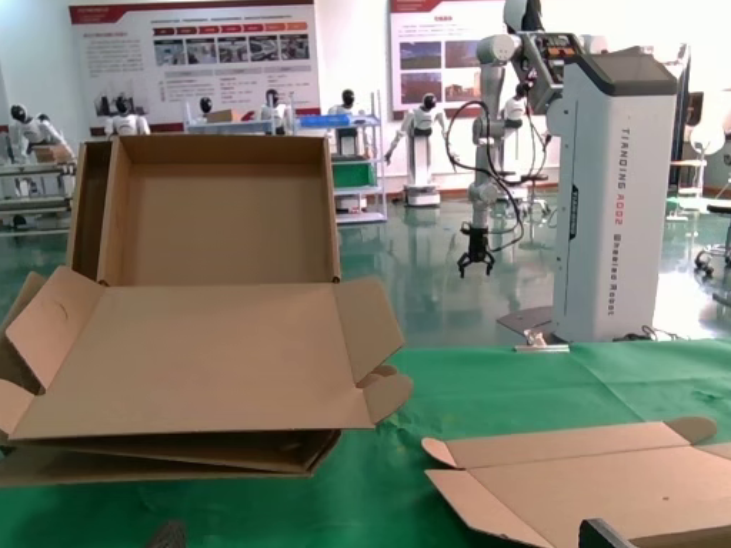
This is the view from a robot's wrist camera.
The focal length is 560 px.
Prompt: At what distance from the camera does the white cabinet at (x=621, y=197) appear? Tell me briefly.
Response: About 2.14 m from the camera.

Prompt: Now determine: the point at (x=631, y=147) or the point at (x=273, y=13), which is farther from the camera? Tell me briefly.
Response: The point at (x=273, y=13) is more distant.

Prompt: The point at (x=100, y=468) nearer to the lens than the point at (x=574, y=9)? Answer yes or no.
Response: yes

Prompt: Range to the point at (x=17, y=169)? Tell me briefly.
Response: Depth: 5.05 m.

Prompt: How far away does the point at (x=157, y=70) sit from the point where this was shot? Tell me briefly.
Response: About 5.68 m.

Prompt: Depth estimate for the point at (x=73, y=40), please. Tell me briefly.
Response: About 5.50 m from the camera.

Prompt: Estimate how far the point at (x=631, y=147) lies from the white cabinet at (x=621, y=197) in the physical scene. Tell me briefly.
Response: Somewhere around 0.18 m.

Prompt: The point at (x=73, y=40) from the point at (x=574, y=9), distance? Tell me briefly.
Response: I get 5.07 m.

